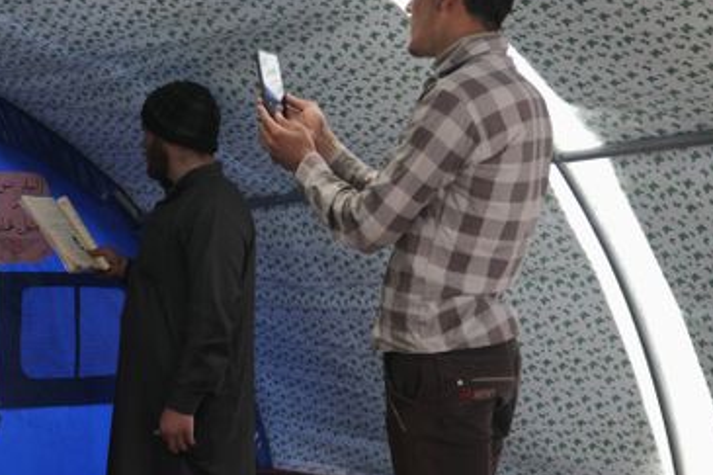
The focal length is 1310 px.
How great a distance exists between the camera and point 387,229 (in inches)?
105

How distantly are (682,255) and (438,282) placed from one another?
1.28 m

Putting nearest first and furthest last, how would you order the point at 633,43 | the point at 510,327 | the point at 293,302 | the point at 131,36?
the point at 510,327, the point at 633,43, the point at 131,36, the point at 293,302

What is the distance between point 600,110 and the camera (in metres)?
3.59

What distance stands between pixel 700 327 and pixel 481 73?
1474 millimetres

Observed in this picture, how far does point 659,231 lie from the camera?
12.4ft

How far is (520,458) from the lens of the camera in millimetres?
4530

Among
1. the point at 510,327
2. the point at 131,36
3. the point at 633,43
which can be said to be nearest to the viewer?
the point at 510,327

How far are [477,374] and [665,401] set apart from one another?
1.49m

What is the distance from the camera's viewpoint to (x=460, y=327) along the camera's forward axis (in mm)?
2706

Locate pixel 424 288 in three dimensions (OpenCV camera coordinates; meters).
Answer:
(0.14, 0.10, 2.71)

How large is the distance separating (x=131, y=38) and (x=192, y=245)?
100 centimetres

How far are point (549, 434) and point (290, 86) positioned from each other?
1.42 meters

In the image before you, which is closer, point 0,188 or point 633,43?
point 633,43

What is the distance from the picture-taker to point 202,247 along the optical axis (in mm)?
3547

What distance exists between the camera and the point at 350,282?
4.73 m

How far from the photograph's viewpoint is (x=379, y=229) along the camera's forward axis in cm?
267

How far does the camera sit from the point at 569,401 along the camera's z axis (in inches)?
169

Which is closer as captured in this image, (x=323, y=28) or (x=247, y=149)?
(x=323, y=28)

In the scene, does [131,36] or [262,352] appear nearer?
[131,36]

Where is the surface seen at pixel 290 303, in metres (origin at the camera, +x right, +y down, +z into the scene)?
(-0.26, 0.26, 5.05)

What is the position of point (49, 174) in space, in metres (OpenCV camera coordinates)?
(-1.20, -0.25, 5.08)

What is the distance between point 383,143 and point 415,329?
1542mm
